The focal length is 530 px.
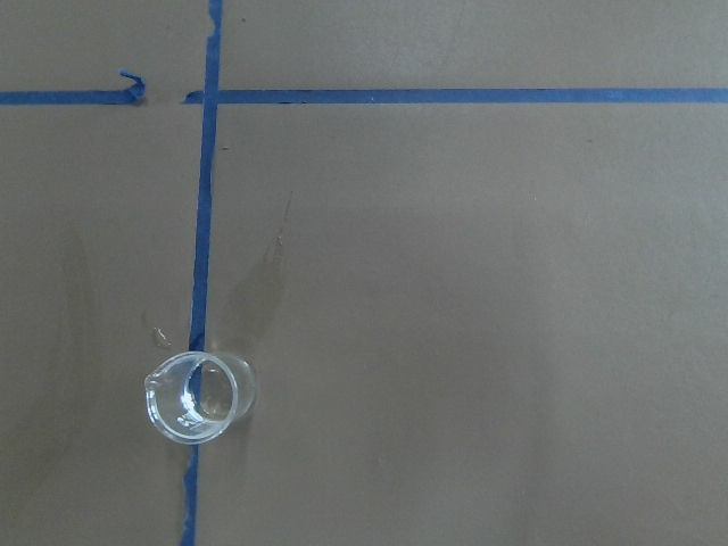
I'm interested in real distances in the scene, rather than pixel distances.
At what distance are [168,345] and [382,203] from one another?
17.1 cm

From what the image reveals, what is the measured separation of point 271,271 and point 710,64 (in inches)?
13.20

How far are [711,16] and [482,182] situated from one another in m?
0.203

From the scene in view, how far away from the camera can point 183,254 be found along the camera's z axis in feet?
1.167

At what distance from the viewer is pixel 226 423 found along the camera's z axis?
0.288 m

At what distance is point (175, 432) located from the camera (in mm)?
288

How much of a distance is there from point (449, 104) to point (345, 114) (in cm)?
7.3

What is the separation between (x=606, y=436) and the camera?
336 millimetres

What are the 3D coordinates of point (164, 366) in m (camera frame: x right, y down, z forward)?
(-0.113, 0.054, 0.296)

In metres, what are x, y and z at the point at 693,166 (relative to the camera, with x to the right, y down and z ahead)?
(0.222, -0.071, 0.355)

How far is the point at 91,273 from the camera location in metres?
0.356

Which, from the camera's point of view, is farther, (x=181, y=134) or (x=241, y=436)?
(x=181, y=134)

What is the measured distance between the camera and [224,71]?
371mm

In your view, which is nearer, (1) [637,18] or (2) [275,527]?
(2) [275,527]

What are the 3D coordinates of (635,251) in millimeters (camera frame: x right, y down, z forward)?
(179, -13, 349)

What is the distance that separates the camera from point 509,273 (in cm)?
34.9

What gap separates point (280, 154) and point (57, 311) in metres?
0.184

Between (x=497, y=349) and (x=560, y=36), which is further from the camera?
(x=560, y=36)

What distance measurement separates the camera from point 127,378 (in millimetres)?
347

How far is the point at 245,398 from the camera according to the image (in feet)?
1.127
